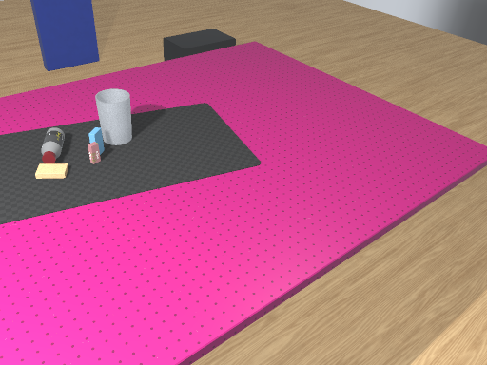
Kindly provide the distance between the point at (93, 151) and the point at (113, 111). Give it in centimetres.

11cm

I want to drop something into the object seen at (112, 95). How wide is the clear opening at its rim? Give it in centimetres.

8cm

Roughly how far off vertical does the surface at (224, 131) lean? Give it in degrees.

89 degrees

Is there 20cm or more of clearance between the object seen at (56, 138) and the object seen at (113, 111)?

No

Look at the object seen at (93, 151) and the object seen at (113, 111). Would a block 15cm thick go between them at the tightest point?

No

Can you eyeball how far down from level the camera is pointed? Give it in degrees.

36 degrees

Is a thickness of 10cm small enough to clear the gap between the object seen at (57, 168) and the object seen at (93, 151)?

No

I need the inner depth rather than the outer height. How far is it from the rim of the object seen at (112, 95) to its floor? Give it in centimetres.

12cm

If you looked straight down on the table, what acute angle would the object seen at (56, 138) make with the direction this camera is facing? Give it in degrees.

13 degrees

